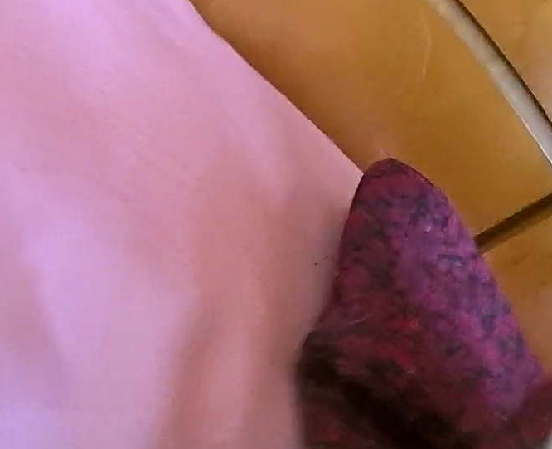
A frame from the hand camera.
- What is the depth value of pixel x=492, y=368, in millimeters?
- 250 mm
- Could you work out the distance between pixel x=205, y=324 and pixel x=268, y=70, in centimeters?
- 31.9 cm
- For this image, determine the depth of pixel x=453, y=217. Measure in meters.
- 0.307 m
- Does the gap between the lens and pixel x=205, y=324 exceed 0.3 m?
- No
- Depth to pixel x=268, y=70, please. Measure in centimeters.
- 47.0 cm
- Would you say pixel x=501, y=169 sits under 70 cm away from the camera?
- Yes
